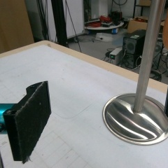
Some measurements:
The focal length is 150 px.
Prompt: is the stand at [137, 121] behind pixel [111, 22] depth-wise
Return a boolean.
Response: False

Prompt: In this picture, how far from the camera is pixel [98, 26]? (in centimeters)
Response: 285.5 cm

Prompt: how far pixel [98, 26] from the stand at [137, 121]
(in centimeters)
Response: 280.5 cm

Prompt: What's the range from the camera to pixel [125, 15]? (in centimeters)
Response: 328.1 cm

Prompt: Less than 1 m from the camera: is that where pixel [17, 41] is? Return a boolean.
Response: False

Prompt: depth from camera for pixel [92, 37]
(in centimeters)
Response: 282.2 cm

